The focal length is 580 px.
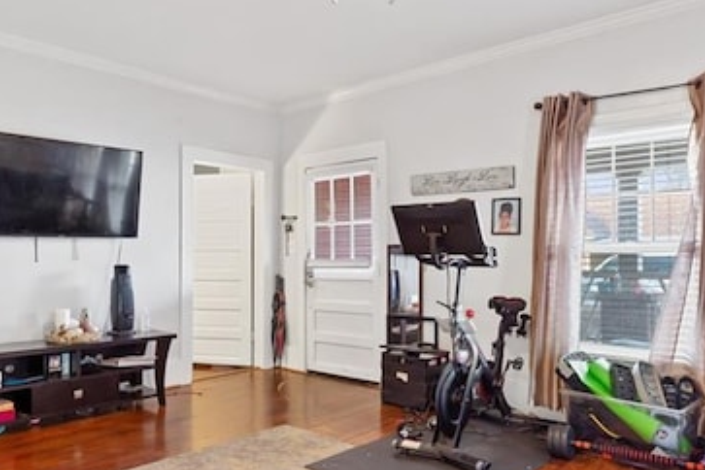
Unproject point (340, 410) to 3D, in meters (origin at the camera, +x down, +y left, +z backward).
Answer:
(1.36, 0.10, -4.41)

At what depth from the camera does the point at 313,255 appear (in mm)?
5818

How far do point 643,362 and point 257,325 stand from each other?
360cm

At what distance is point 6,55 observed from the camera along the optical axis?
406cm

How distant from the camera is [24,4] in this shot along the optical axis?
11.6ft

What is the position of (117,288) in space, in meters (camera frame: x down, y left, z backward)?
(0.43, 1.88, -4.44)

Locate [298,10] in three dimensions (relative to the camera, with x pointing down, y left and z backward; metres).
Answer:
(-1.46, 0.37, -3.79)

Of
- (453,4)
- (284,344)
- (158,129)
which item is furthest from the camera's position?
(284,344)

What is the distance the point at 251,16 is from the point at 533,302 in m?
2.76

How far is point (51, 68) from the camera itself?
431cm

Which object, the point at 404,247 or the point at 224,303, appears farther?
the point at 224,303

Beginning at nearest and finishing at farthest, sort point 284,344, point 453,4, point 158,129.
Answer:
point 453,4, point 158,129, point 284,344

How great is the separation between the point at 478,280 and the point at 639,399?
148cm

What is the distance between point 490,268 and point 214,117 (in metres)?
2.95

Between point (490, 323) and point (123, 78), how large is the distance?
3.63 metres

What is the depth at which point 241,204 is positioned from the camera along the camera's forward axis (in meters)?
6.10

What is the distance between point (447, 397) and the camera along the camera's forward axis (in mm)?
3603

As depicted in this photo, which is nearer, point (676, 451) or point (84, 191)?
point (676, 451)

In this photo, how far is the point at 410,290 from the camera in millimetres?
5107

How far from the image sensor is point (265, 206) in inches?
235

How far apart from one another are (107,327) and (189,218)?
3.99 feet

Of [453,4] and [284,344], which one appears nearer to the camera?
[453,4]

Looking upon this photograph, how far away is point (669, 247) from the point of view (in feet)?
12.7
